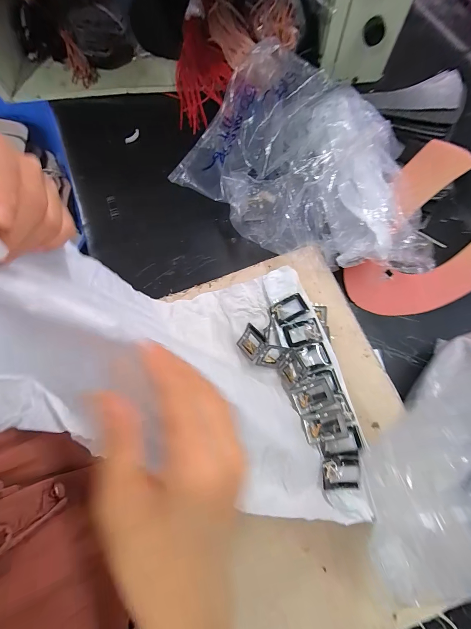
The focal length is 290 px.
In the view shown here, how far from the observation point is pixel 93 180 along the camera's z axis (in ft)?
1.517

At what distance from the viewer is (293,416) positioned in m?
0.302

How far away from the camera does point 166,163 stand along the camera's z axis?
487 millimetres

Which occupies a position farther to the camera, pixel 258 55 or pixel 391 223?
pixel 258 55

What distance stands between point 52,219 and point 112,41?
1.639 ft

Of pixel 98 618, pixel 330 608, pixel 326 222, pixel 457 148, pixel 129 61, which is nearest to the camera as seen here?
pixel 98 618

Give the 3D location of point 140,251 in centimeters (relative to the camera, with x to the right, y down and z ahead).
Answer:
(-14.2, -9.5, 42.3)

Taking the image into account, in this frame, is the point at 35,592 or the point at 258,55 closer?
the point at 35,592

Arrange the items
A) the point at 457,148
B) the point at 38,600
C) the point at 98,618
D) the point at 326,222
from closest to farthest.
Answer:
the point at 38,600, the point at 98,618, the point at 326,222, the point at 457,148

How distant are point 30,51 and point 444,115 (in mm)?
731

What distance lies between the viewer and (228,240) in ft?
1.390

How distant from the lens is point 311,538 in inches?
11.55

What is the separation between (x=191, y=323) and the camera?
35.2 centimetres

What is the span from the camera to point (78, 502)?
214mm

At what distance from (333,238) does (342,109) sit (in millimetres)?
184

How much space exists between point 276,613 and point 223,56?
74.1cm

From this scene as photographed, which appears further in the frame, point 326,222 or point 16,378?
point 326,222

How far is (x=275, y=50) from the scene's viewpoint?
421mm

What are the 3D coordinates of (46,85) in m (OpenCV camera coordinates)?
(-0.350, -0.427, 0.522)

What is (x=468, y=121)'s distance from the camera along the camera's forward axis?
1.384 ft

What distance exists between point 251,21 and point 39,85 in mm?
398

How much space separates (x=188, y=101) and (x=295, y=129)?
224mm

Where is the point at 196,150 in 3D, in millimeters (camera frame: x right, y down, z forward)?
(-64, -266, 459)
